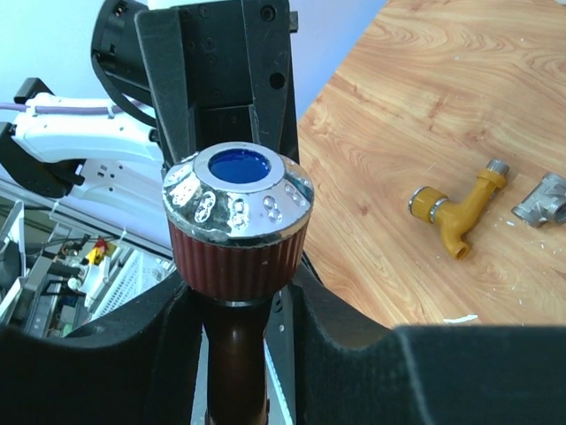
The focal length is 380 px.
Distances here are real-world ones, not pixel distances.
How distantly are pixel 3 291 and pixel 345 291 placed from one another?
655 millimetres

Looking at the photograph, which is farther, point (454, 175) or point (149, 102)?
point (454, 175)

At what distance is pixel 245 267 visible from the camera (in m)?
0.085

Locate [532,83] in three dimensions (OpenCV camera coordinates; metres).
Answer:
(0.278, -0.143, 0.435)

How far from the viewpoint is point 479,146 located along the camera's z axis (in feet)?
1.488

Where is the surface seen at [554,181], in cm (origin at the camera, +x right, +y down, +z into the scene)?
(24.2, -2.8, 34.9)

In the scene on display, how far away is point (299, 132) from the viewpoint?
803mm

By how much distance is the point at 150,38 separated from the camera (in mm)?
174

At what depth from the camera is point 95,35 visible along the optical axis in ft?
0.807

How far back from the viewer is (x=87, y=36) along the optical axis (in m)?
0.666

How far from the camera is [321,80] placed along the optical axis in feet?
2.695

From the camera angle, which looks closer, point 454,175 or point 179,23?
point 179,23

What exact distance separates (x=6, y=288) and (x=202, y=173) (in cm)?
80.6

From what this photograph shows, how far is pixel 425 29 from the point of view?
62.2 cm

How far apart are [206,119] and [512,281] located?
0.321m

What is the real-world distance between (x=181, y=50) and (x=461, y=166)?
384mm

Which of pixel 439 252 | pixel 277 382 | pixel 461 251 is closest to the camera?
pixel 461 251

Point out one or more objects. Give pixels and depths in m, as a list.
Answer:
- blue-marked knob (238,191): 0.081 m
- grey tee fitting (546,199): 0.345 m
